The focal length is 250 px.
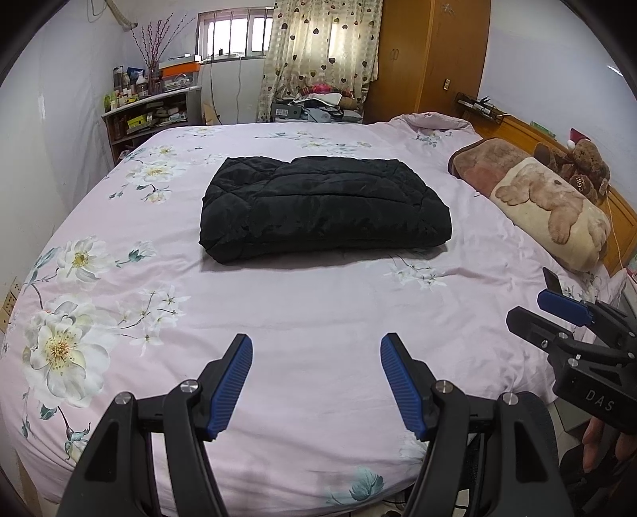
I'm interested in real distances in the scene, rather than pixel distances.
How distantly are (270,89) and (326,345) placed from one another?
194.5cm

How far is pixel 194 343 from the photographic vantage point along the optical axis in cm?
28.1

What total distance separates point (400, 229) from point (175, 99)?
1.854m

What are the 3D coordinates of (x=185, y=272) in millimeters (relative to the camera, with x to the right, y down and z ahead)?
(-213, -1, 365)

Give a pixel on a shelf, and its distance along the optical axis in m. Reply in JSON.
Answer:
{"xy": [151, 115], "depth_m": 1.215}

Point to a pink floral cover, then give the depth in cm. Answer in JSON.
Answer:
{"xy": [319, 310], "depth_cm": 34.6}

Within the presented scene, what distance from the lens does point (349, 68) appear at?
1494 mm

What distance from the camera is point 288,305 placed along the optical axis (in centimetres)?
34.6

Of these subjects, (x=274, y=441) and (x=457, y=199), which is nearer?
(x=274, y=441)

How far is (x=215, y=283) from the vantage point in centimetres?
35.7

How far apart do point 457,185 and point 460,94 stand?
1097mm

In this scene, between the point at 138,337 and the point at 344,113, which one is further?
the point at 344,113

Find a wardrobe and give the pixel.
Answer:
(430, 56)

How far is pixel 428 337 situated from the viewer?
1.074 feet

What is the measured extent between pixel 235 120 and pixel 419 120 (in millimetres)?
1488

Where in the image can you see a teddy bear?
[585, 167]

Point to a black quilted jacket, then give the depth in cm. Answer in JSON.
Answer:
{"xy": [323, 207], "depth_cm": 38.0}

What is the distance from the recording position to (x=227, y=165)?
18.03 inches

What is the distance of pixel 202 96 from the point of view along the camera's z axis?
146.8 cm

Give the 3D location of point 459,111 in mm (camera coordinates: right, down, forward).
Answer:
(1033, -1150, 1227)

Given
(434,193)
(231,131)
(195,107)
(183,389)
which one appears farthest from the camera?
(195,107)

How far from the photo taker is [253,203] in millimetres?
368
